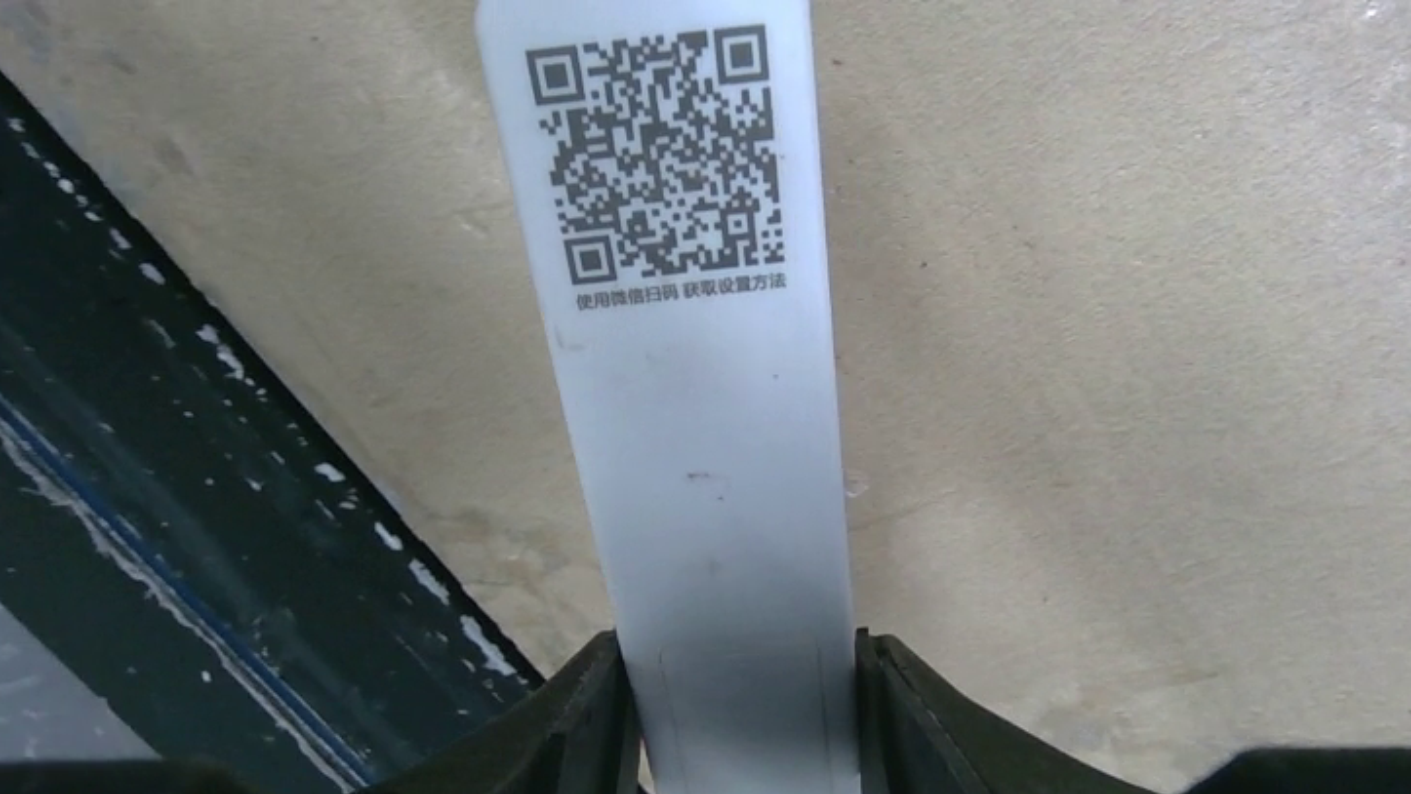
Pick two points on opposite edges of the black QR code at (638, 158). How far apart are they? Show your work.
Actual span ≈ 2.5 cm
Endpoints: (550, 168), (773, 144)
Apparent span = √((773 - 550)² + (168 - 144)²) = 224 px
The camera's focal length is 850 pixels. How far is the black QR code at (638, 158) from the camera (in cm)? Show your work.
Distance from the camera = focal length × actual span / apparent span = 850 × 2.5 / 224 = 9.5 cm
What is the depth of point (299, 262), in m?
0.185
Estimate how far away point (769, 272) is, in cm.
9.9
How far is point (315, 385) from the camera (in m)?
0.196
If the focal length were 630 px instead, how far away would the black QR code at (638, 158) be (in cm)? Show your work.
Distance from the camera = focal length × actual span / apparent span = 630 × 2.5 / 224 = 7.0 cm
